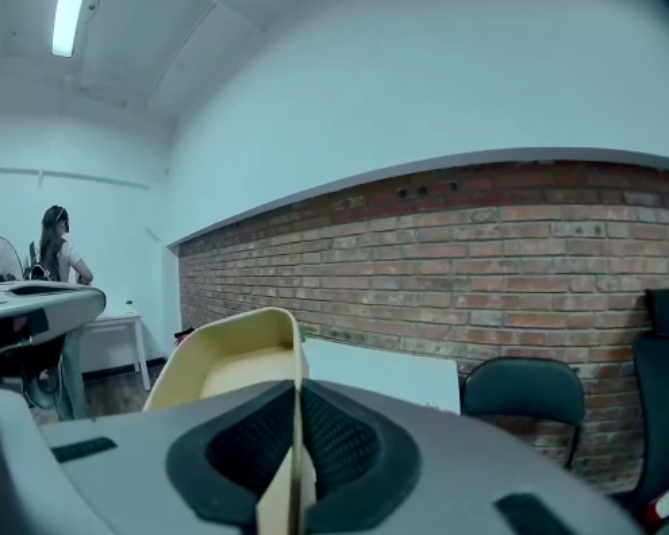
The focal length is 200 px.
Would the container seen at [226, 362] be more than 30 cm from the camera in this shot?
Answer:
no
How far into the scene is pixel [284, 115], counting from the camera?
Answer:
89.2 cm from the camera.
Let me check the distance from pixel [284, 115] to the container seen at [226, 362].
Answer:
Roughly 114.6 cm in a straight line.
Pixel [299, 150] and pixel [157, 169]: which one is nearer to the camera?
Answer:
It looks like pixel [299, 150] is nearer.
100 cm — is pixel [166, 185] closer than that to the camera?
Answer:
no
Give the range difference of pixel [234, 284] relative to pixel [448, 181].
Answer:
Pixel [234, 284] is farther by 59.5 cm.
